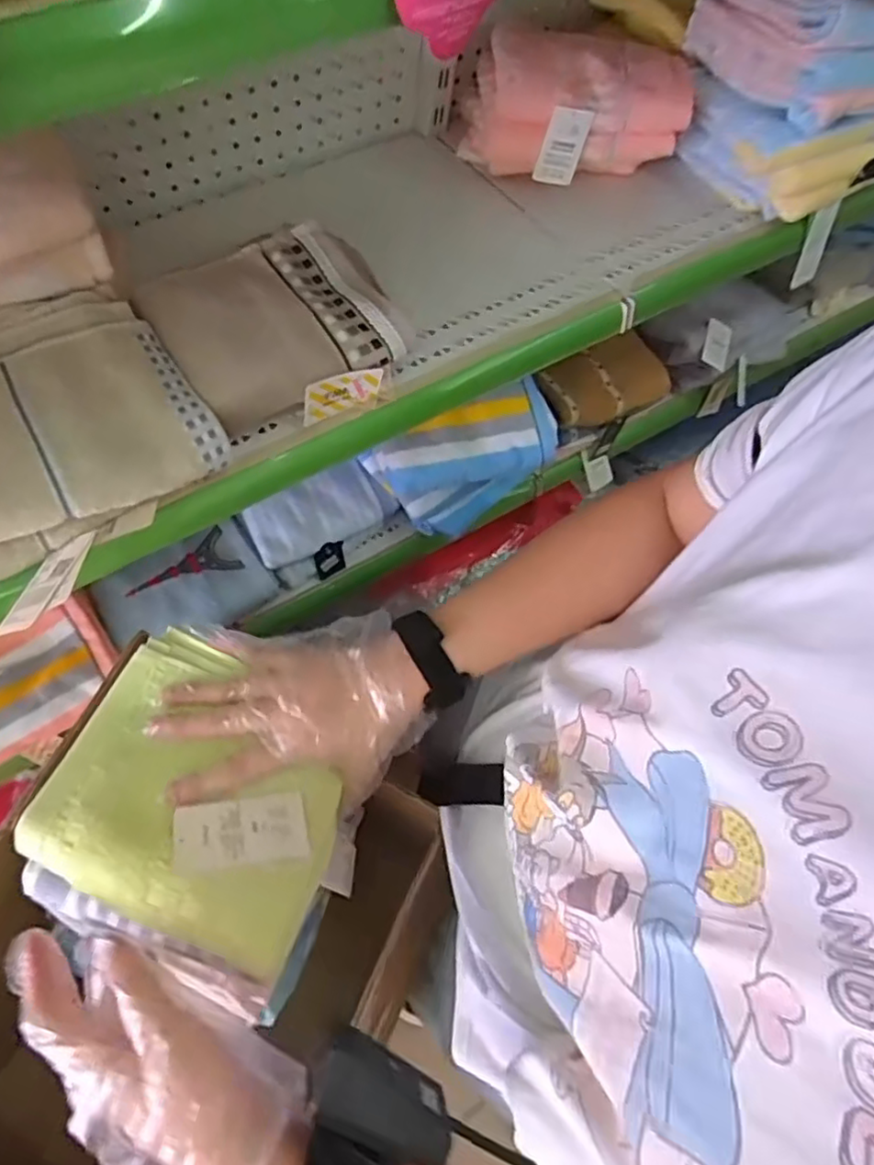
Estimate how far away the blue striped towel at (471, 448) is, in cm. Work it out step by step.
Edge pixels: (378, 486), (547, 402)
True size ≈ 22.7 cm
Size in pixels = √((547 - 378)² + (486 - 402)²) = 189 px
Focal length ≈ 640 px
Distance = focal length × true size / size in pixels = 640 × 22.7 / 189 = 76.9 cm
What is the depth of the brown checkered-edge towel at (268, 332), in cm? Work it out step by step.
Edge pixels: (180, 369), (374, 277)
True size ≈ 17.7 cm
Size in pixels = √((374 - 180)² + (369 - 277)²) = 215 px
Distance = focal length × true size / size in pixels = 640 × 17.7 / 215 = 52.7 cm
